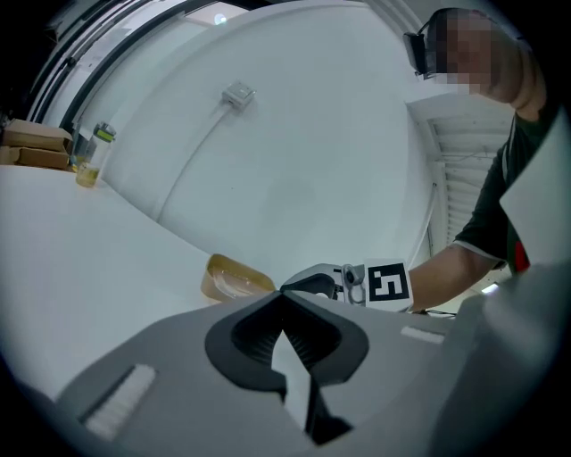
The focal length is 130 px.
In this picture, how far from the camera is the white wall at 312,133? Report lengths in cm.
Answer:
48.7 cm
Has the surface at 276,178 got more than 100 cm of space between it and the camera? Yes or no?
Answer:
no
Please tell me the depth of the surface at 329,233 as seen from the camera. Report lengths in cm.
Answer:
63.1 cm
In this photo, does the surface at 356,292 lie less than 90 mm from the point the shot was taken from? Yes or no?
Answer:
no
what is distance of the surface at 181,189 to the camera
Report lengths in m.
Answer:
0.367 m
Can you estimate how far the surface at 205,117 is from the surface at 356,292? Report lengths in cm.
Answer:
61.6 cm
